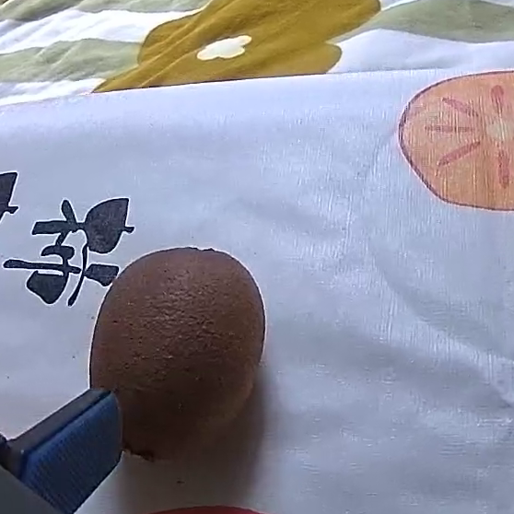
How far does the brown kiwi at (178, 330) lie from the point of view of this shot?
Around 17.5 cm.
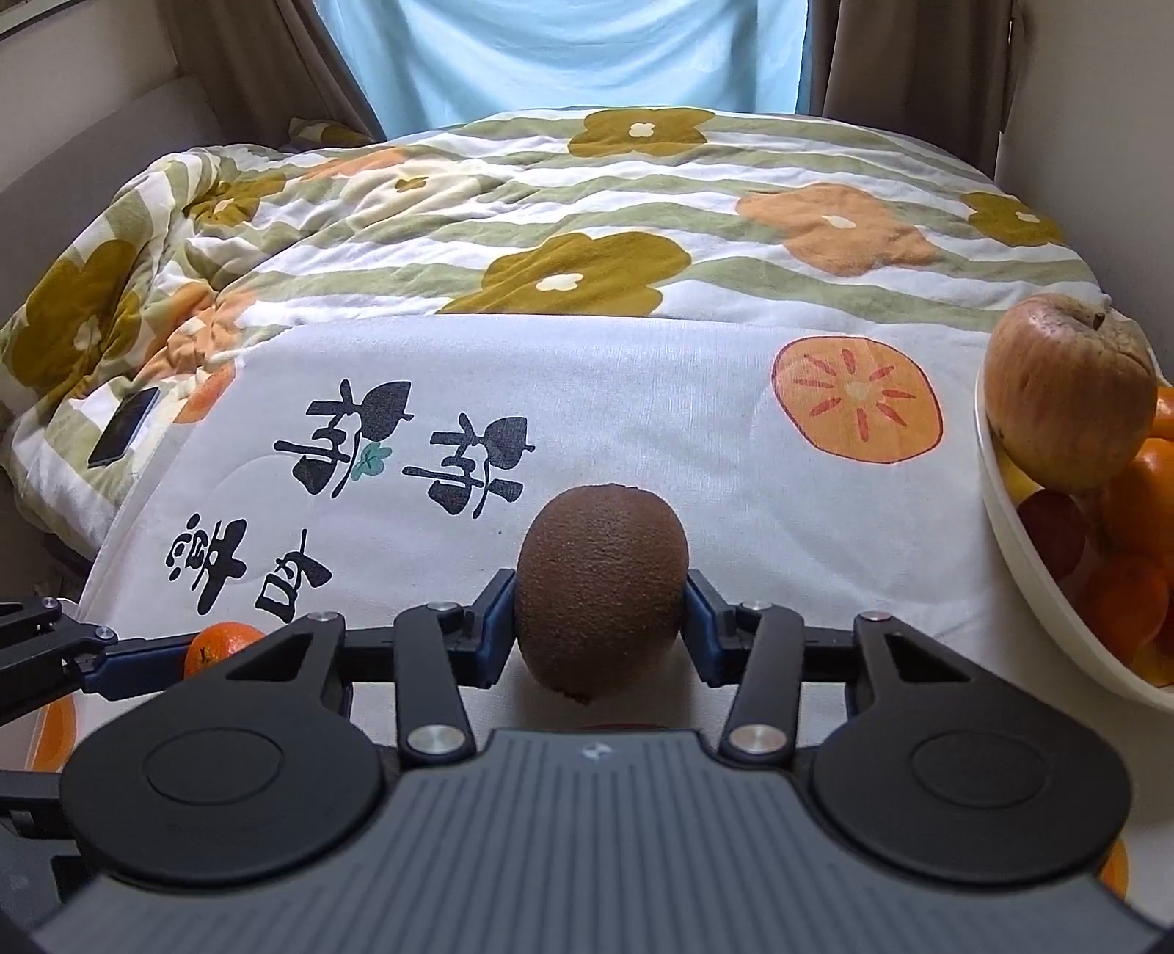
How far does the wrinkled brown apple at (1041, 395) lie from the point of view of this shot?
Around 12.4 cm.
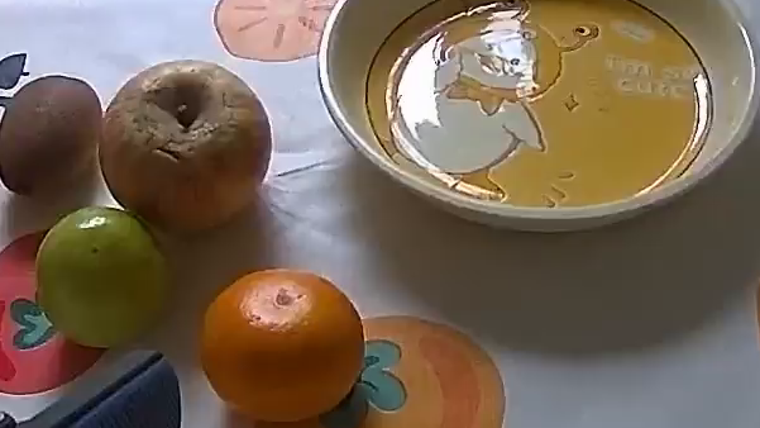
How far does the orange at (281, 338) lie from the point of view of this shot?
Around 30.5 cm.
